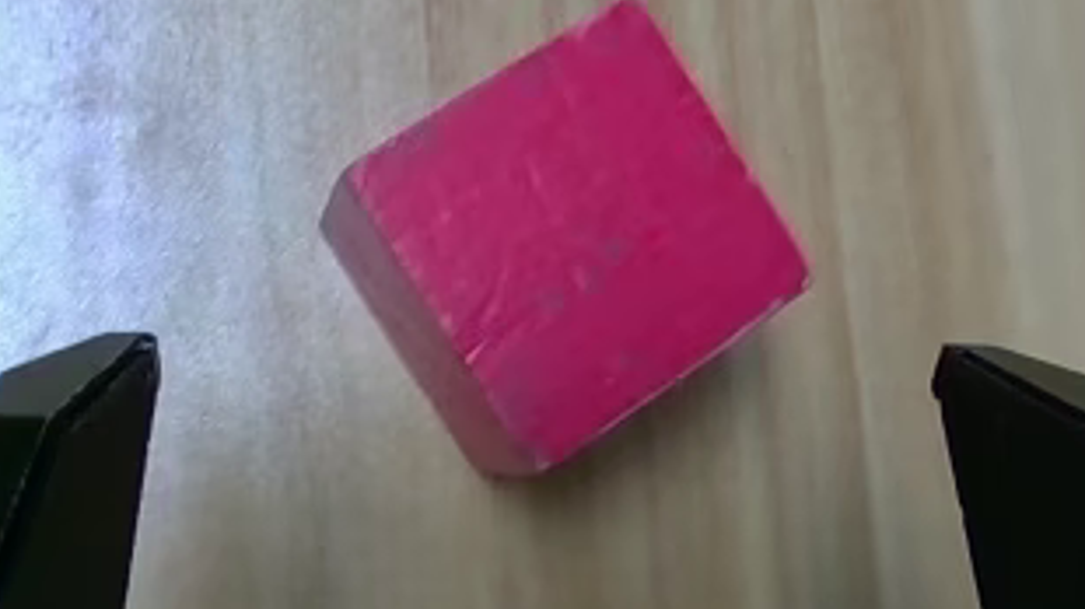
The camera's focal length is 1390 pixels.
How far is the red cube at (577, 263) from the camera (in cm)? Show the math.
Real span ~ 4.0 cm
Opposite edges: (466, 92), (662, 395)
Span in the image = sqrt((662 - 466)**2 + (395 - 92)**2) = 361 px
Depth = focal length * real span / span in the image = 1390 * 4.0 / 361 = 15.4 cm
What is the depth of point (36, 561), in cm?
9.2
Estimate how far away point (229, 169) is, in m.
0.182
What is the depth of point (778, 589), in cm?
18.5
